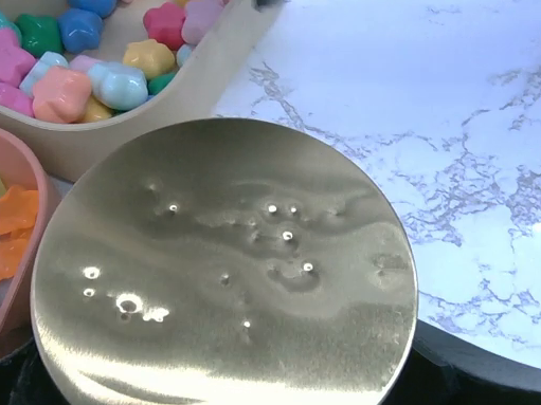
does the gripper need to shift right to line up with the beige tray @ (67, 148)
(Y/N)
N
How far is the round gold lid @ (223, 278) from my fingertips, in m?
0.070 m
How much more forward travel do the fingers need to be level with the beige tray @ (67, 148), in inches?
1.4 in
